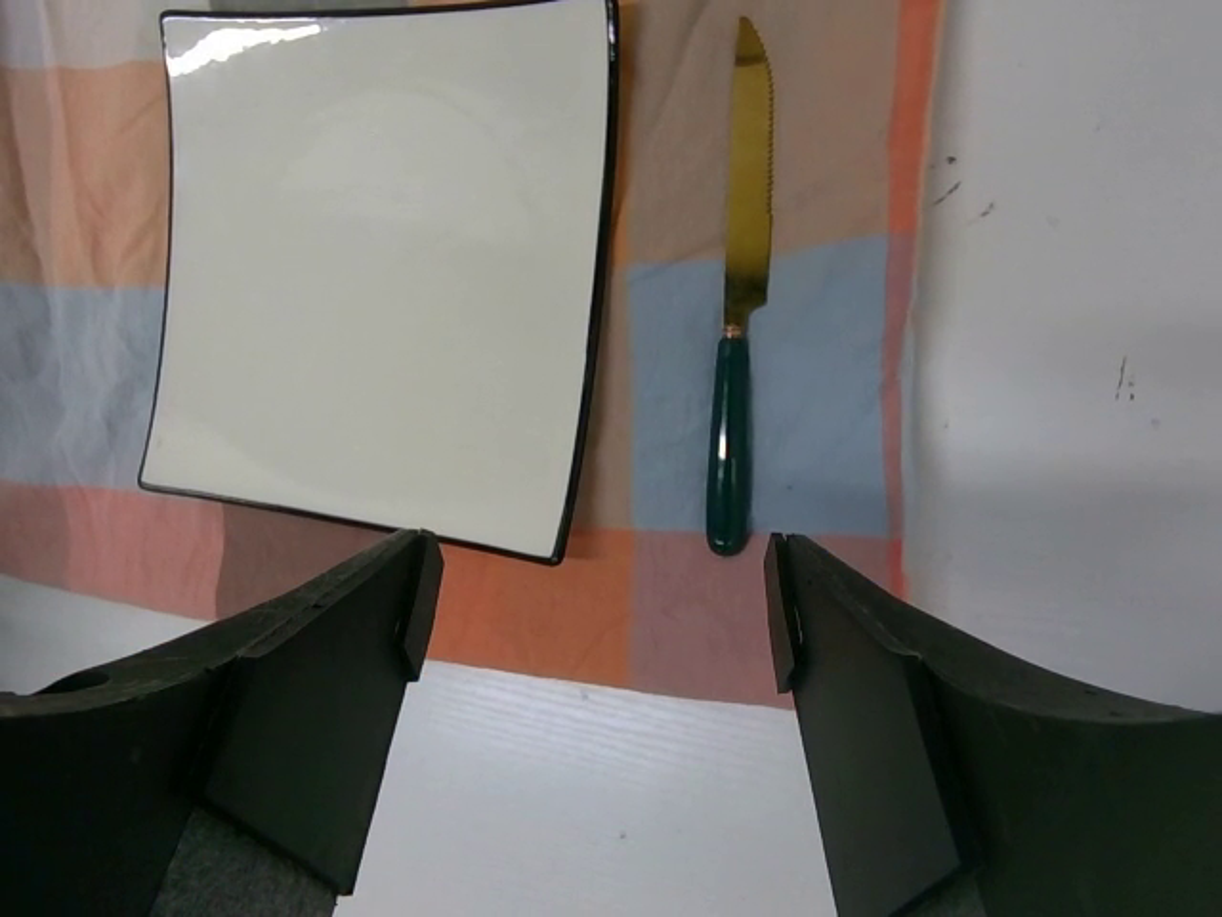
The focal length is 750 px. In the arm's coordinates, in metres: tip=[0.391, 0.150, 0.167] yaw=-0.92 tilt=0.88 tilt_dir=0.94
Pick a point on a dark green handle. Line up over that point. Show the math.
Dark green handle: pixel (728, 501)
Where the gripper would land: (732, 493)
Gap right in the image ~ -0.002 m
Gap up in the image ~ -0.004 m
Image right, in the arm's axes = (cos(yaw), sin(yaw)) = (cos(-0.92), sin(-0.92)) = (0.606, -0.796)
Image up, in the arm's axes = (-sin(yaw), cos(yaw)) = (0.796, 0.606)
Move = gap right * image right + gap up * image up = -0.002 * (0.606, -0.796) + (-0.004) * (0.796, 0.606) = (-0.004, -0.001) m
Goal = tip + move = (0.391, 0.150) + (-0.004, -0.001) = (0.387, 0.149) m
Distance to move = sqrt((-0.004)**2 + (-0.001)**2) = 0.004 m
Already lined up (within 0.02 m)? 0.004 < 0.02, so yes
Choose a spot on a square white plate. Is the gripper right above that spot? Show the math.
Square white plate: pixel (392, 214)
Where the gripper would land: (732, 493)
Gap right in the image ~ -0.144 m
Gap up in the image ~ 0.112 m
Image right, in the arm's axes = (cos(yaw), sin(yaw)) = (cos(-0.92), sin(-0.92)) = (0.606, -0.796)
Image up, in the arm's axes = (-sin(yaw), cos(yaw)) = (0.796, 0.606)
Move = gap right * image right + gap up * image up = -0.144 * (0.606, -0.796) + 0.112 * (0.796, 0.606) = (0.002, 0.182) m
Goal = tip + move = (0.391, 0.150) + (0.002, 0.182) = (0.393, 0.332) m
Distance to move = sqrt(0.002**2 + 0.182**2) = 0.182 m
Lined up (within 0.02 m)? 0.182 >= 0.02, so no
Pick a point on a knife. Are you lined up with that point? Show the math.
Knife: pixel (749, 199)
Where the gripper would land: (732, 493)
Gap right in the image ~ 0.006 m
Gap up in the image ~ 0.105 m
Image right, in the arm's axes = (cos(yaw), sin(yaw)) = (cos(-0.92), sin(-0.92)) = (0.606, -0.796)
Image up, in the arm's axes = (-sin(yaw), cos(yaw)) = (0.796, 0.606)
Move = gap right * image right + gap up * image up = 0.006 * (0.606, -0.796) + 0.105 * (0.796, 0.606) = (0.087, 0.059) m
Goal = tip + move = (0.391, 0.150) + (0.087, 0.059) = (0.478, 0.209) m
Distance to move = sqrt(0.087**2 + 0.059**2) = 0.105 m
Lined up (within 0.02 m)? 0.105 >= 0.02, so no
